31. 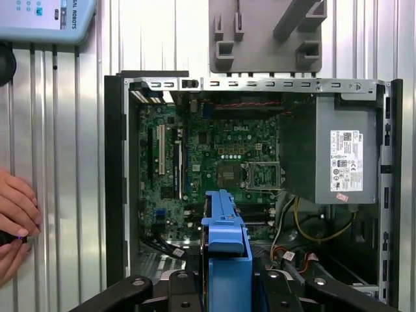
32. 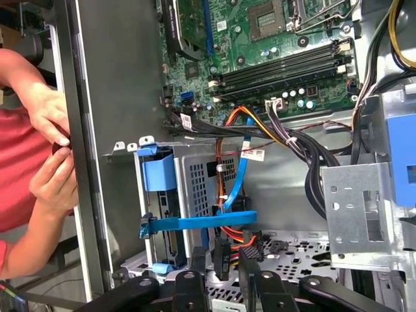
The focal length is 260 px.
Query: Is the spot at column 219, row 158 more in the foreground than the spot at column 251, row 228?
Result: yes
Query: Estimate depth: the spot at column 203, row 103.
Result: roughly 13.9in
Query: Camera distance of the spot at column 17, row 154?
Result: roughly 26.1in
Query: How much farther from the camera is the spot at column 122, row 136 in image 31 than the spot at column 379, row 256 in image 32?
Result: 6.4in
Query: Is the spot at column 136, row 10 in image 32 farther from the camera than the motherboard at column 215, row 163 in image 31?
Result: no
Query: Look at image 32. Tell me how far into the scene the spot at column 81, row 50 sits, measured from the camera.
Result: roughly 9.6in
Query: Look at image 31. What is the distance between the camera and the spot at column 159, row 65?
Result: roughly 18.7in
